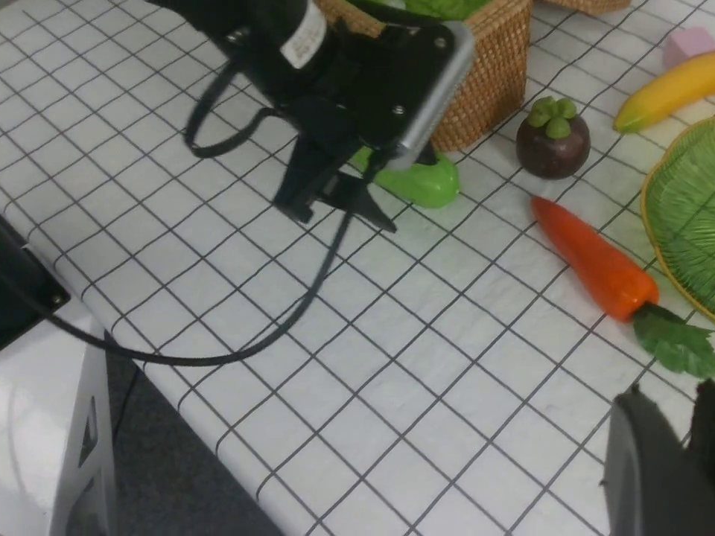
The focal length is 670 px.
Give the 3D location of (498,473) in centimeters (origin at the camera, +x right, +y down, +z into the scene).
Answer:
(9.6, 14.0, 45.3)

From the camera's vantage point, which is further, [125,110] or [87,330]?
[125,110]

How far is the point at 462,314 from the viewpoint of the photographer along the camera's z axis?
1.735ft

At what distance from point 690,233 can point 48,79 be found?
2.223 feet

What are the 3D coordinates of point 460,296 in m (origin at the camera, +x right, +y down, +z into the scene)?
(0.083, 0.023, 0.538)

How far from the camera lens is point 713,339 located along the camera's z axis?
1.584 feet

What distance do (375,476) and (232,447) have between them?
10.7cm

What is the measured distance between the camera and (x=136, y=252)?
61.3 cm

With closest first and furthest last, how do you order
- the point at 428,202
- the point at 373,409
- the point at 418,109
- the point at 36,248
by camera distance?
1. the point at 418,109
2. the point at 373,409
3. the point at 428,202
4. the point at 36,248

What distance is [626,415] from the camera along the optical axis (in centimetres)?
9.7

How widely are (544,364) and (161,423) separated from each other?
103.8 cm

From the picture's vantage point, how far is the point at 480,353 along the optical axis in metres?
0.51

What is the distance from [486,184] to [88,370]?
14.96 inches

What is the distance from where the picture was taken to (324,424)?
49.3cm

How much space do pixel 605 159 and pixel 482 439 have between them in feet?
0.94

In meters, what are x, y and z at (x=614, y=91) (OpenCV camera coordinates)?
(0.250, -0.172, 0.647)

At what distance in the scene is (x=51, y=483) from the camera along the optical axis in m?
0.57

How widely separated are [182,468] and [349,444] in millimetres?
912

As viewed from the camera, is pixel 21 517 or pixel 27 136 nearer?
pixel 21 517

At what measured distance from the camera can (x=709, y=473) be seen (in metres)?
0.10

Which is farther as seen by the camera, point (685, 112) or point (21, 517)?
point (685, 112)

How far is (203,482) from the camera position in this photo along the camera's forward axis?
1275 mm

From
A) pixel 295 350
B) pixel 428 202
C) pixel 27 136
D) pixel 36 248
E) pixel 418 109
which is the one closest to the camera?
pixel 418 109
